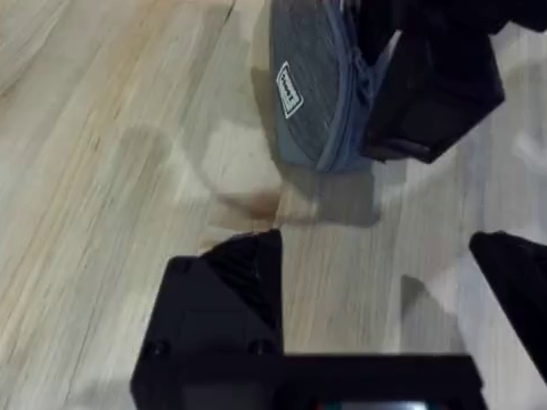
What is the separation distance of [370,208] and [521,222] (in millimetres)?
119

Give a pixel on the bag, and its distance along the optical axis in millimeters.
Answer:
[315,92], 278 millimeters

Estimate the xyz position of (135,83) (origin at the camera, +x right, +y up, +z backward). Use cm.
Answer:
(-11.4, 10.0, -34.6)

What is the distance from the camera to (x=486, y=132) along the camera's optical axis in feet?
1.153

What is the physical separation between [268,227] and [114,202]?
0.112 m

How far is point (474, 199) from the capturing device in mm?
324

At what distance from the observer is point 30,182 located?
304 mm

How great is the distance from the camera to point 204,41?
0.370 meters

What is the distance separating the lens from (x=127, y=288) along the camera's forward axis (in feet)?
0.911

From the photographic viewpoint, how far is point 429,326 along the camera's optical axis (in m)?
0.280

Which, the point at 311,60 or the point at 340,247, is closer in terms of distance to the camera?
the point at 311,60

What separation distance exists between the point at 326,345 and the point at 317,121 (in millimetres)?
149

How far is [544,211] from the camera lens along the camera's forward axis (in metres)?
0.323

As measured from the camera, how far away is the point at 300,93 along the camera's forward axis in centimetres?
29.1

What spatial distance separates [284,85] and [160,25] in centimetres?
14.8

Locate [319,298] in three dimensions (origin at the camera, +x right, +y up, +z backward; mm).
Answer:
(32, -64, -283)

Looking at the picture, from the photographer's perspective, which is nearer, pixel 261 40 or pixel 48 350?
pixel 48 350

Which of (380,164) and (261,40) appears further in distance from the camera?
(261,40)
